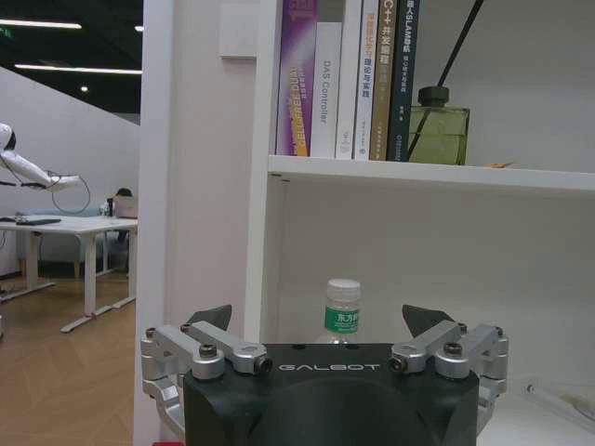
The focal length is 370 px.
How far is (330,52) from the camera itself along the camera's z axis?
1.444ft

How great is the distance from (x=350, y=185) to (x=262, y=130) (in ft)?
0.892

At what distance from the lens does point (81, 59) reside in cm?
561.8

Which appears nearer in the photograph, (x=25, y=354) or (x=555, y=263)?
(x=555, y=263)

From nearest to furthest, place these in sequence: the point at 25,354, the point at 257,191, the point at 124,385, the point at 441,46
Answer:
the point at 257,191, the point at 441,46, the point at 124,385, the point at 25,354

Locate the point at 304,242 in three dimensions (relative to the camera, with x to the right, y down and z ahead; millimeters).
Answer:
(12, 26, 642)

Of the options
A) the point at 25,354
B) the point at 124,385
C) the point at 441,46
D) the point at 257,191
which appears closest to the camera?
the point at 257,191

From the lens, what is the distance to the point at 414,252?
2.088 ft

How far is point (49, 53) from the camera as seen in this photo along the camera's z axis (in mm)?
5546

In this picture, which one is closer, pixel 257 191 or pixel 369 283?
pixel 257 191

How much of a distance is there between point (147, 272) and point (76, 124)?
15.403 feet

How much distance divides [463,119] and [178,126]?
0.460 meters

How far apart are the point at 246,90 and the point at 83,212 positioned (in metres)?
3.709

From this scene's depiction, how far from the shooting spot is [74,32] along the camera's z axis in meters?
5.603

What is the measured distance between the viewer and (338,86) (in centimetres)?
44.0

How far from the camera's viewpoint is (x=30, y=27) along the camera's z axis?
5.570 meters

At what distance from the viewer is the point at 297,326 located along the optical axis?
2.148 ft

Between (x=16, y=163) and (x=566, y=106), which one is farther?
(x=16, y=163)

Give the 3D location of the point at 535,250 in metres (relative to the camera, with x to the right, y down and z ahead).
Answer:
(0.411, 0.041, 0.628)

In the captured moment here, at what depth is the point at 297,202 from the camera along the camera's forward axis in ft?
2.086

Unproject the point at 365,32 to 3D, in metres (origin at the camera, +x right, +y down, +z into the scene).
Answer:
(0.081, -0.230, 0.431)

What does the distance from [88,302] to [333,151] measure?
9.507 ft

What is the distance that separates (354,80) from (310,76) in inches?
2.13
